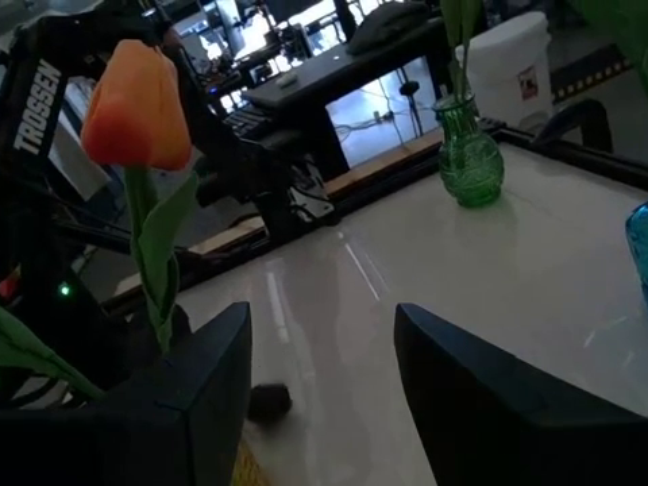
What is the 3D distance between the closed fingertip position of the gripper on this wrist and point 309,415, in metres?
0.30

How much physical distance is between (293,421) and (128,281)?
555 millimetres

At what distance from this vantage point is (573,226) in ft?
1.54

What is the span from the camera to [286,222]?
2.272 feet

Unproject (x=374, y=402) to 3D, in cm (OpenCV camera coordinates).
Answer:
(4.1, 13.3, 36.9)

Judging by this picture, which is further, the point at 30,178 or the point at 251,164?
the point at 251,164

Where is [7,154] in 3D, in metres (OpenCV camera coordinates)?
(-0.235, -0.066, 0.304)

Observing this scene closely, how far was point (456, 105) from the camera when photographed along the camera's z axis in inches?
20.41

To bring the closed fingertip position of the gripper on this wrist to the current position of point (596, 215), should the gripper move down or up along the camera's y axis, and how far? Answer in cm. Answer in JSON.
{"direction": "up", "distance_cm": 4.7}

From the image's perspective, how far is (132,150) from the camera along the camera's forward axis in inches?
5.08

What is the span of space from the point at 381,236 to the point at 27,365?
1.456 ft

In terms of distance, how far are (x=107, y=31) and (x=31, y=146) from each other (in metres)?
0.15

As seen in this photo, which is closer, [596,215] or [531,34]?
[596,215]

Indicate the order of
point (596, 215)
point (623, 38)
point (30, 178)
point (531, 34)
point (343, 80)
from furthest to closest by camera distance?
point (531, 34), point (343, 80), point (596, 215), point (30, 178), point (623, 38)

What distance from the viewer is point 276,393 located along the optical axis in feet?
1.28

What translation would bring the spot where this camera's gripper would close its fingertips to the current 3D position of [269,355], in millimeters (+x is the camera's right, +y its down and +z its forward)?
(-61, 103, 363)

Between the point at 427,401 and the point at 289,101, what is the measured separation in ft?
3.32

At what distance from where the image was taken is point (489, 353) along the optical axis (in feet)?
0.26

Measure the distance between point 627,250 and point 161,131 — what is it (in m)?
0.43

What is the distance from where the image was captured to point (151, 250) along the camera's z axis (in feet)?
0.54

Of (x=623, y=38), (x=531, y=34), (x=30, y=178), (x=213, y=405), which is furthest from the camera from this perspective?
(x=531, y=34)

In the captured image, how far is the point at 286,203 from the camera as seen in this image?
688 mm

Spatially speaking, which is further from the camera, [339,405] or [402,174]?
[402,174]

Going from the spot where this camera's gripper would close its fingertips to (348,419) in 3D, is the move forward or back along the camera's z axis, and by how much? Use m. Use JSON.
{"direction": "forward", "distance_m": 0.255}

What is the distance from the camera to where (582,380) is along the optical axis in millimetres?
322

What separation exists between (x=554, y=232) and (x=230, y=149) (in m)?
0.40

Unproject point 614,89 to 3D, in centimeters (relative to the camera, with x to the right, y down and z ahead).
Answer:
(171.0, -90.7, 273.3)
